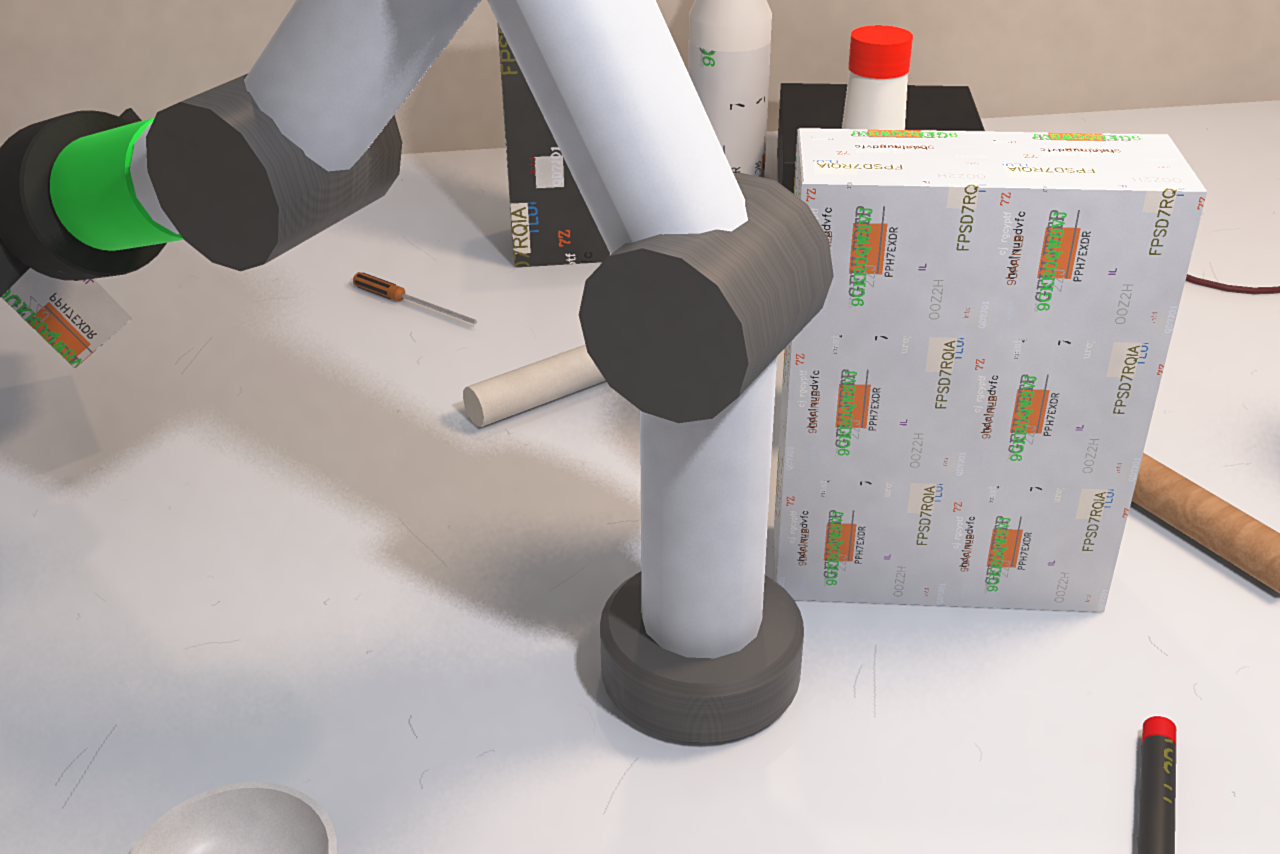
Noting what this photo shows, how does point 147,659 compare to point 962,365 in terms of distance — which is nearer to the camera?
point 962,365

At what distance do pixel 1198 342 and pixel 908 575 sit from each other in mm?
341

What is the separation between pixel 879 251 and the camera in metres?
0.550

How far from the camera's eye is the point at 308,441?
777 mm

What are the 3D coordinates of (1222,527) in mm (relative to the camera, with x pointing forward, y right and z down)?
(669, 291, 50)

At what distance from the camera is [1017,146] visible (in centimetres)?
56.4

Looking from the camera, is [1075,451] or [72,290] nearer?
[1075,451]

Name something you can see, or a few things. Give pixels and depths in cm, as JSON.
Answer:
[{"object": "screwdriver", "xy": [398, 293], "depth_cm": 91.0}]

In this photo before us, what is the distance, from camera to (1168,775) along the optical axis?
0.548 meters

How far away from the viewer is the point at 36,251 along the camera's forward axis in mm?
634

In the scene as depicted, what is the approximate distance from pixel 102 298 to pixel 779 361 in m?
0.400

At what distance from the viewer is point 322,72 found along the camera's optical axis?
493 millimetres

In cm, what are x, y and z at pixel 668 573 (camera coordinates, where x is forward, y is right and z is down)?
(55.5, 1.2, 6.1)

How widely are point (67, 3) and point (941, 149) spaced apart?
30.03 inches

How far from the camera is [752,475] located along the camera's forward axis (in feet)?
1.739

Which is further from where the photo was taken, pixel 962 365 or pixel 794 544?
pixel 794 544

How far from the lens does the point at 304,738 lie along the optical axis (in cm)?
58.6

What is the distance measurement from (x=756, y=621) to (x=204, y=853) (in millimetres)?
243
